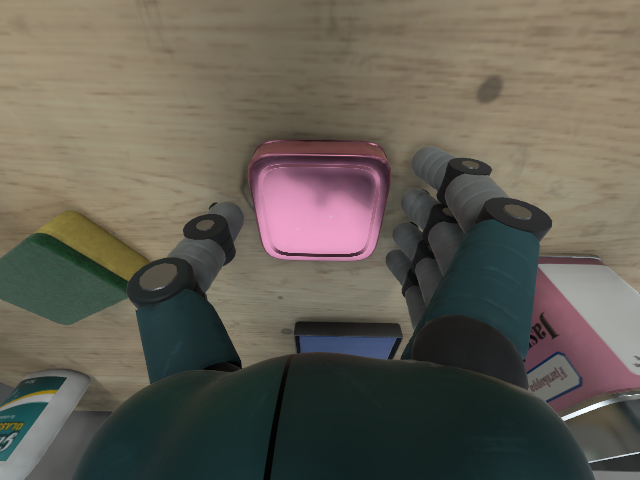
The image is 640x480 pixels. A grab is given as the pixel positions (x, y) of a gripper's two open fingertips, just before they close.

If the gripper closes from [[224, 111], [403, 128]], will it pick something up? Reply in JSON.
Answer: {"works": false, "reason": "slips"}

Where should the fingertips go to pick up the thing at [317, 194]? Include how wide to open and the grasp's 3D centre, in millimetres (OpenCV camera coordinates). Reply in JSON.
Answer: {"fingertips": [[247, 202], [390, 204]], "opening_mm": 90, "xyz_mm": [-1, -23, 153]}

